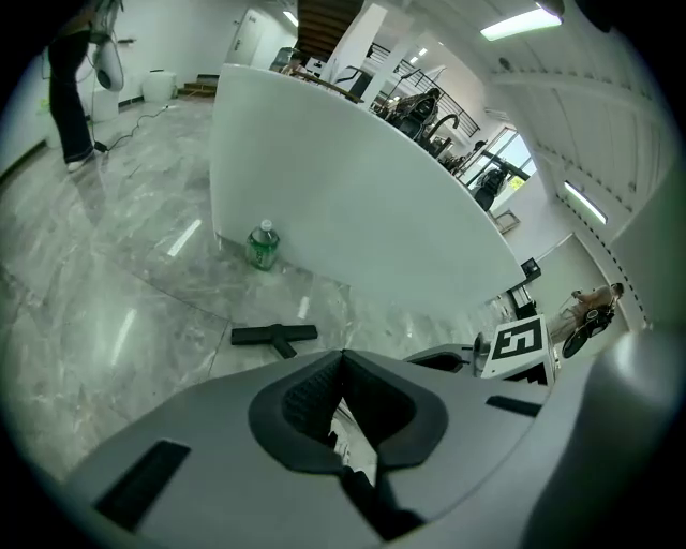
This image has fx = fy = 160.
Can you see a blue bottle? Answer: No
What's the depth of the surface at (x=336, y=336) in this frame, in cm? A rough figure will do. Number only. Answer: 58
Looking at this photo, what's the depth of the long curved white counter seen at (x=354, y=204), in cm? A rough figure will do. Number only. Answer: 43
